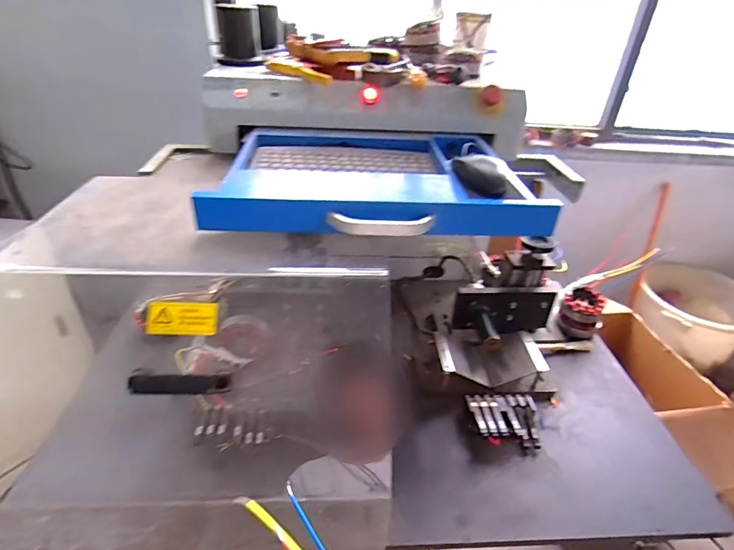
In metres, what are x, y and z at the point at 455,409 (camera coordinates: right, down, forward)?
(0.150, 0.228, 0.726)

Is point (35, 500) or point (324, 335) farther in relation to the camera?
point (324, 335)

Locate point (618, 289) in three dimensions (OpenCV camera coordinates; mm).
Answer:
(996, 56, 1693)

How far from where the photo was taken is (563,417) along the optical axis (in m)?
0.73

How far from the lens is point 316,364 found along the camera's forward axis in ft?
2.61

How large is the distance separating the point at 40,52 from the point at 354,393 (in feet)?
5.49

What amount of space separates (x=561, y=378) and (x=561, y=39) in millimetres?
1448

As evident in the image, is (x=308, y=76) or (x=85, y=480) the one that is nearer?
(x=85, y=480)

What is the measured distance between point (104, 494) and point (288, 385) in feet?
1.01

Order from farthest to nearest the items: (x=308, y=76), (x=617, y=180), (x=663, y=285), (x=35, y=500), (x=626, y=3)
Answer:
(x=663, y=285) > (x=617, y=180) > (x=626, y=3) > (x=308, y=76) > (x=35, y=500)

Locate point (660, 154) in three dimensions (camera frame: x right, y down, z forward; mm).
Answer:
(1053, -432, 1535)

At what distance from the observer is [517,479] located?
2.104 ft

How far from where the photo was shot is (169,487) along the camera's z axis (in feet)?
2.32

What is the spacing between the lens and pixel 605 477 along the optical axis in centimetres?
64.5

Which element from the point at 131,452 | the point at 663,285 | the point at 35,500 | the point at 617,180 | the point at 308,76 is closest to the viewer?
the point at 35,500

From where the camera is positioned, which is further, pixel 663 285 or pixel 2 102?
pixel 663 285

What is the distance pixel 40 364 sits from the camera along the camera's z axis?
52.70 inches

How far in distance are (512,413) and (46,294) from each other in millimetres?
1407

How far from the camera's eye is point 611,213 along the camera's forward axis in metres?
1.63

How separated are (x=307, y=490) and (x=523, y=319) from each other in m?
0.56

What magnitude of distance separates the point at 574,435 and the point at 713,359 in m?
1.22

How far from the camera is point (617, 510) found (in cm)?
60.7

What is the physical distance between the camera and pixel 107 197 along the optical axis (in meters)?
0.64
